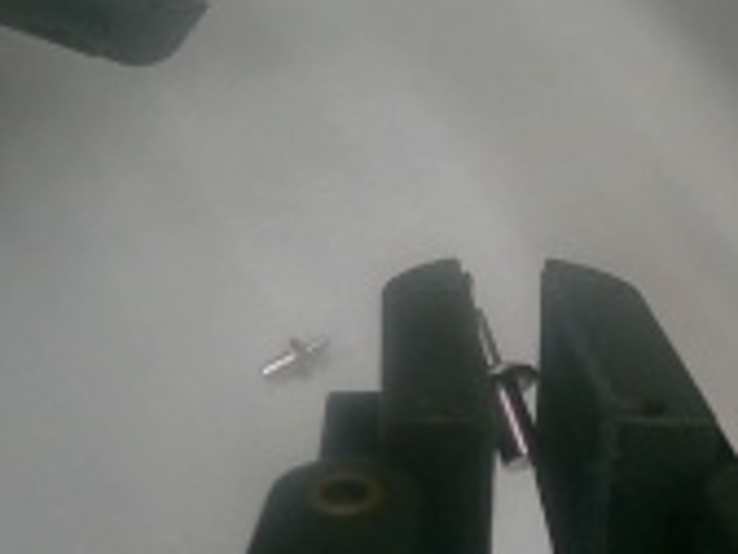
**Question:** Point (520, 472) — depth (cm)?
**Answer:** 20.9 centimetres.

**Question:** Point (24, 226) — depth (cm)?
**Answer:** 26.3 centimetres.

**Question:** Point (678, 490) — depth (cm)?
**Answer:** 7.4 centimetres.

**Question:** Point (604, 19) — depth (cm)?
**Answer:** 27.0 centimetres.

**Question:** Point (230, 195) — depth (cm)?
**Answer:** 25.8 centimetres.

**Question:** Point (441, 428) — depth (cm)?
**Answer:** 7.8 centimetres.

